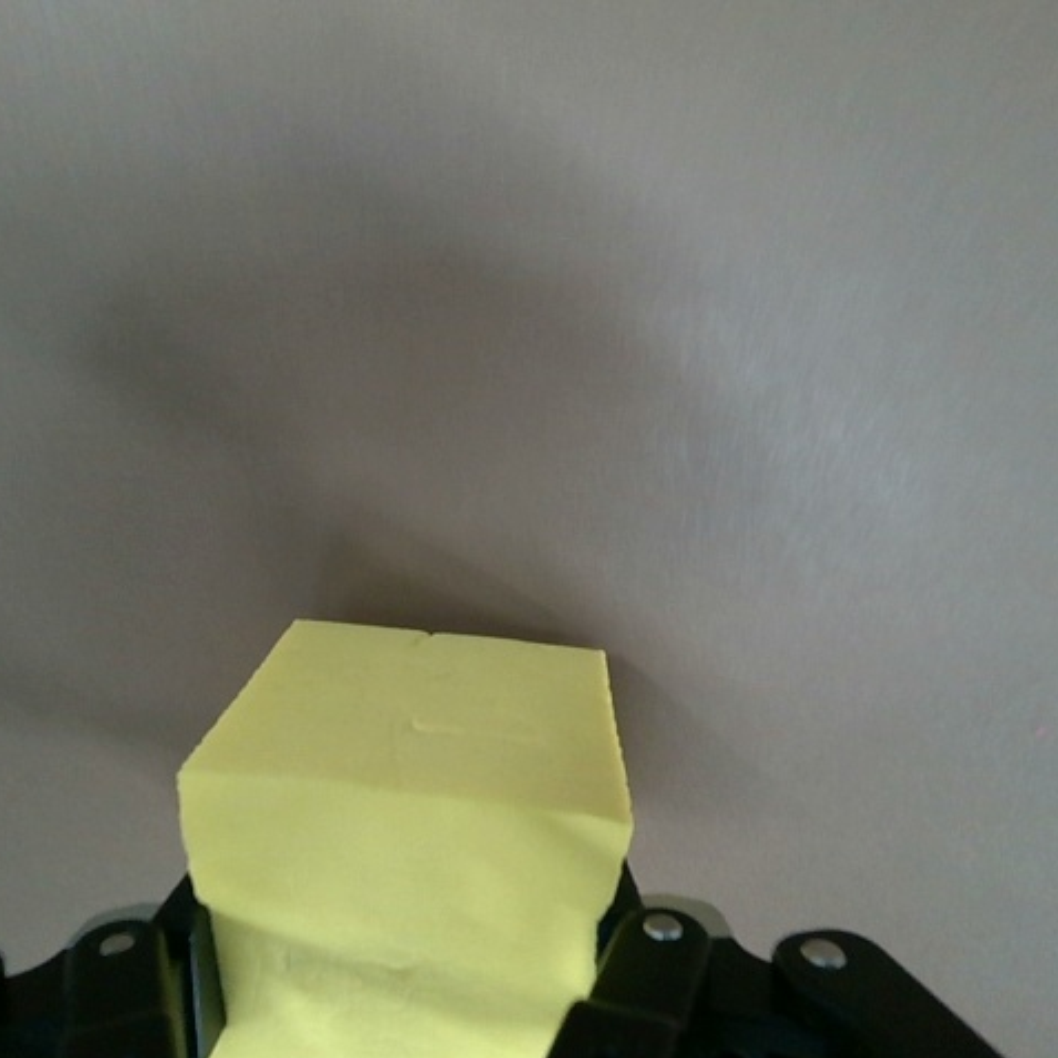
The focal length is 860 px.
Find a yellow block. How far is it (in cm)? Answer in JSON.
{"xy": [407, 804], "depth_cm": 11.0}
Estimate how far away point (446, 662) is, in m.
0.15
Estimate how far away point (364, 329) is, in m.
0.16
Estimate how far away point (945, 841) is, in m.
0.18
